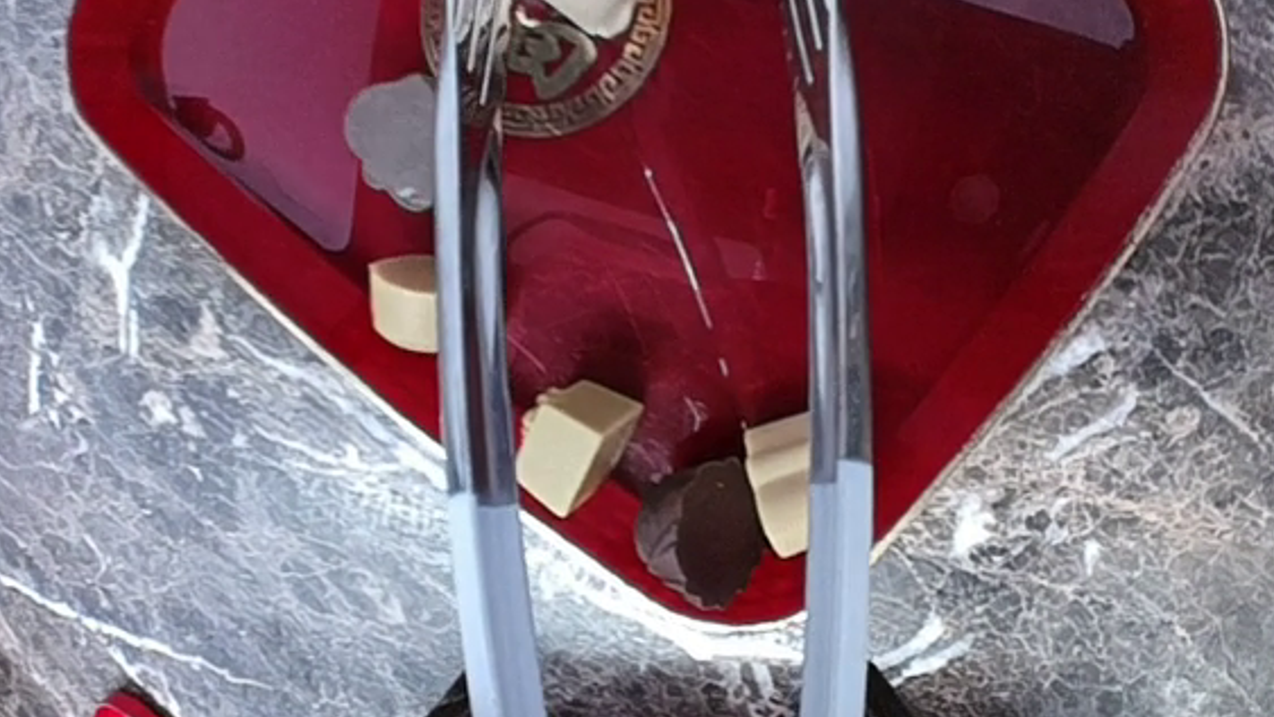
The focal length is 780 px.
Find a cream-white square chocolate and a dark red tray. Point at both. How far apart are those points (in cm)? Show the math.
Cream-white square chocolate: at (580, 426), depth ≈ 14.2 cm
Dark red tray: at (1037, 21), depth ≈ 13.3 cm
Gap across the image ≈ 11.8 cm
Depth gap = 14.2 - 13.3 = 0.9 cm
Distance = sqrt(gap across the image^2 + depth gap^2) = sqrt(11.8^2 + 0.9^2) = 11.8 cm
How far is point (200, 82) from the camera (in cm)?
17.2
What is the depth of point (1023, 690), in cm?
16.1
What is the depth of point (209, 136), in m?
0.174
